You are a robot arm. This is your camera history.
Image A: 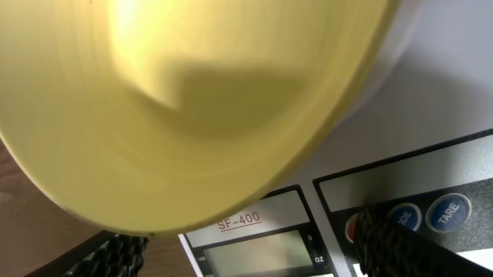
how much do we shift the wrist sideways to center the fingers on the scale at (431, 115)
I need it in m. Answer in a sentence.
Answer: The lateral offset of the scale at (431, 115) from the gripper fingertips is 0.062 meters right.
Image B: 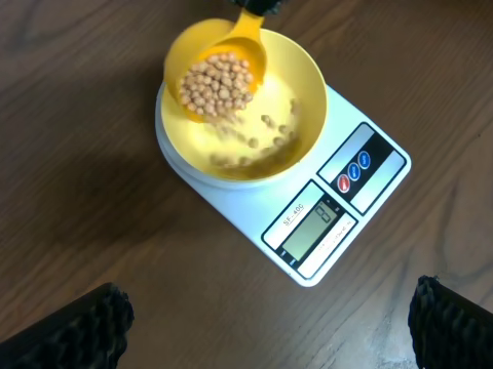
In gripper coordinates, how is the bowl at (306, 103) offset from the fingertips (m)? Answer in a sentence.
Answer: I can touch the bowl at (306, 103) with my fingertips by moving 0.029 meters right, 0.013 meters up and 0.201 meters forward.
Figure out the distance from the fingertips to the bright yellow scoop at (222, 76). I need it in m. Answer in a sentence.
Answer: Measured at the fingertips, my distance to the bright yellow scoop at (222, 76) is 0.159 meters.
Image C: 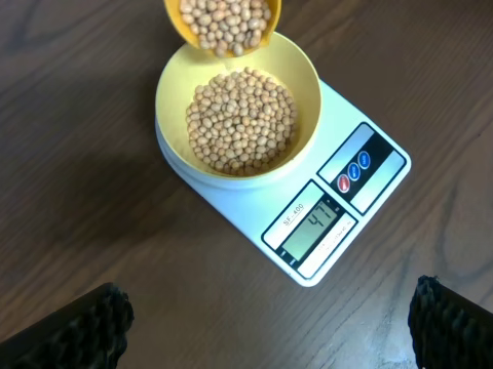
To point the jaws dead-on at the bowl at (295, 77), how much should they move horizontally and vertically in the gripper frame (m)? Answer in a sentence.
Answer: To point right at the bowl at (295, 77), I need to shift 0.018 meters right and 0.032 meters up.
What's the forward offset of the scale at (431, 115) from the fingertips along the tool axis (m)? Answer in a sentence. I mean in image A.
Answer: Depth-wise, along the approach, the scale at (431, 115) lies in front of the fingers by 0.008 meters.
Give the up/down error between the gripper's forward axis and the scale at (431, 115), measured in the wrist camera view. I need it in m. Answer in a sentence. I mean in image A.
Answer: Measured in the wrist cam image, the scale at (431, 115)'s vertical distance from the end effector's aim line is 0.043 meters up.
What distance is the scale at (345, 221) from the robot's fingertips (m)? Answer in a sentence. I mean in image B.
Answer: The straight-line distance between the gripper tips and the scale at (345, 221) is 0.204 meters.
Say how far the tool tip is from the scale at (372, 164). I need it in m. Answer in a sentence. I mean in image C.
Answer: Measured at the fingertips, my distance to the scale at (372, 164) is 0.230 meters.
